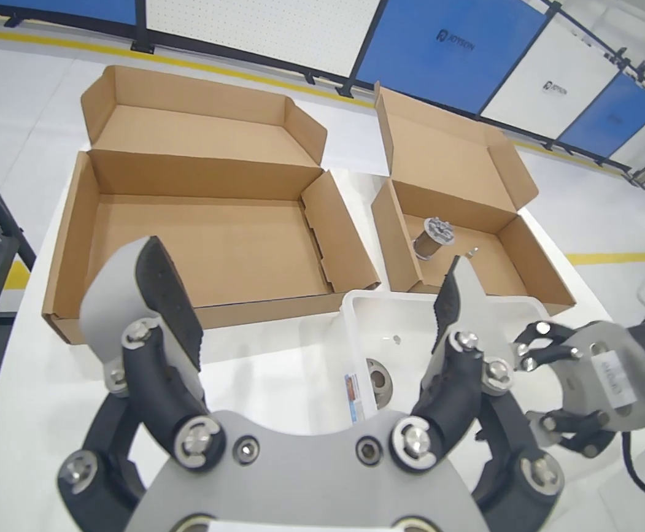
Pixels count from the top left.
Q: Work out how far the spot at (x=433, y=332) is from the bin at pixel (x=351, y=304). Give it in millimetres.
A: about 199mm
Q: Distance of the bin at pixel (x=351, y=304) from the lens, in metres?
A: about 0.293m
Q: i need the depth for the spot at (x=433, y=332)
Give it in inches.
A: about 17.1in
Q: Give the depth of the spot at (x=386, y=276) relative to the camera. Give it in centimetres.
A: about 46.3cm
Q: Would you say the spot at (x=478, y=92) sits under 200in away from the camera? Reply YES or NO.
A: YES
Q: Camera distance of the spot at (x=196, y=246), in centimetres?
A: about 36.8cm
